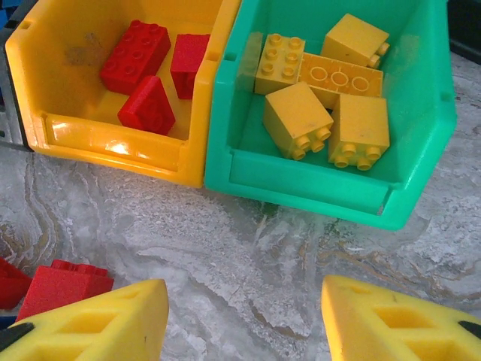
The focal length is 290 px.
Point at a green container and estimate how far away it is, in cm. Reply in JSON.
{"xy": [246, 165], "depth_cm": 17.1}
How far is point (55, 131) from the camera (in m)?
0.186
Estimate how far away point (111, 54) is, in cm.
24.0
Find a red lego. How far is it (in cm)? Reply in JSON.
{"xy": [137, 56], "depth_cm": 23.4}
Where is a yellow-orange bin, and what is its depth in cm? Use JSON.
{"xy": [58, 48], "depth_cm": 18.9}
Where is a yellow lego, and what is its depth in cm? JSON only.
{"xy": [297, 123], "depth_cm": 19.2}
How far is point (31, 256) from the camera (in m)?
0.197
